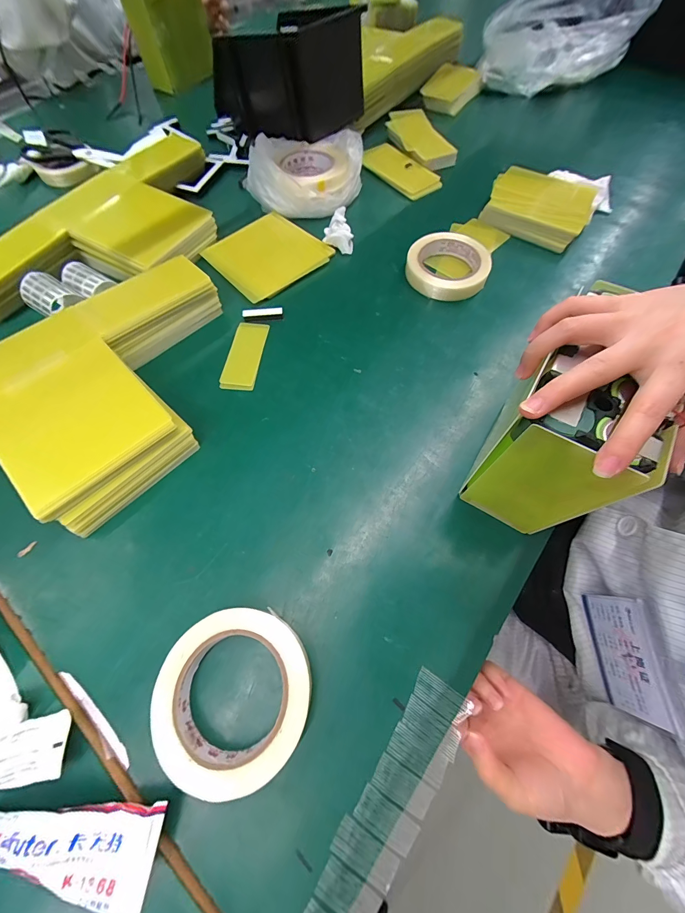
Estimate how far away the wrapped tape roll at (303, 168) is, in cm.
52.4
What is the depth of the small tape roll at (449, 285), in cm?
45.3
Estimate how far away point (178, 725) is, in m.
0.232
